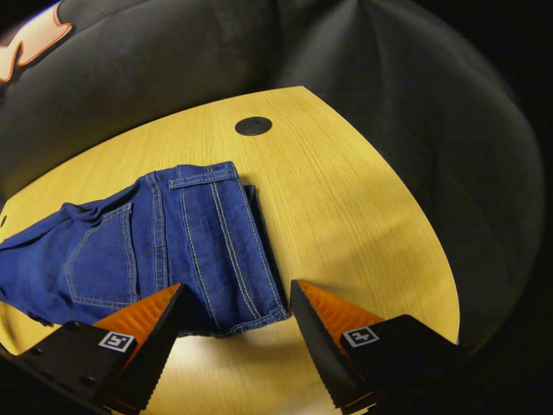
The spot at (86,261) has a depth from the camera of 0.139m.
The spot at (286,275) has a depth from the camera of 0.167m.
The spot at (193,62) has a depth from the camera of 0.294m.
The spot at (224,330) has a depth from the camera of 0.123m.
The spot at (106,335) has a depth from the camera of 0.050m.
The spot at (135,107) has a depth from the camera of 0.323m.
